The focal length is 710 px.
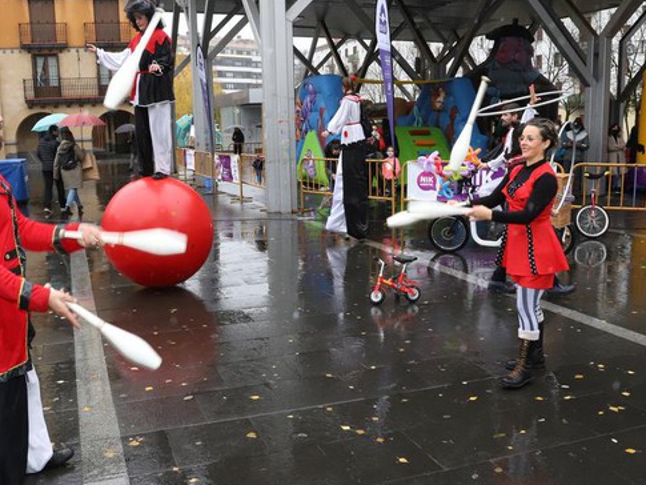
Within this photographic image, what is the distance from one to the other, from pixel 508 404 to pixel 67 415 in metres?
2.97

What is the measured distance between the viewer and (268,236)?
11.8 metres

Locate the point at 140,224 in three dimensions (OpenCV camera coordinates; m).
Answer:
(-1.81, -0.18, 7.00)

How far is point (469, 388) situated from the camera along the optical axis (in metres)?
5.10

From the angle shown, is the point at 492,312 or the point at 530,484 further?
the point at 492,312

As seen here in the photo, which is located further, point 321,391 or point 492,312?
point 492,312

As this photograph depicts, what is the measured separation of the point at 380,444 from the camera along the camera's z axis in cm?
421

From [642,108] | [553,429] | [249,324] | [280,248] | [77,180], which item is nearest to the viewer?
[553,429]

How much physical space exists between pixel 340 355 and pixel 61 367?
2.23 m

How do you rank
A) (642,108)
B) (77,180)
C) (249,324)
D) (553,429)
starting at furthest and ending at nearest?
(642,108), (77,180), (249,324), (553,429)

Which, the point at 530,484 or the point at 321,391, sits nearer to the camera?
the point at 530,484

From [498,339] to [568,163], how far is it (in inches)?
536

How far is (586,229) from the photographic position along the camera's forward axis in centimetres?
1151

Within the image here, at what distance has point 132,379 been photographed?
5308 mm

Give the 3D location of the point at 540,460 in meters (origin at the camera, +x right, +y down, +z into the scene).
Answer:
(1.23, 1.24, 4.01)

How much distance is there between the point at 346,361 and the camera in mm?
5663

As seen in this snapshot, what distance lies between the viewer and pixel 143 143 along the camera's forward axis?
797cm

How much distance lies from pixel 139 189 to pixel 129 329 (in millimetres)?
1557

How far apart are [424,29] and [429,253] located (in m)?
20.8

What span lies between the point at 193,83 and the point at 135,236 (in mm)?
19716

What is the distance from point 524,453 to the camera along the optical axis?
410 centimetres

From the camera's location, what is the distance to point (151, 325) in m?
6.70

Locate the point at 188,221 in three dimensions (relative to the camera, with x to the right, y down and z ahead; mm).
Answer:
(-1406, -215, 7390)
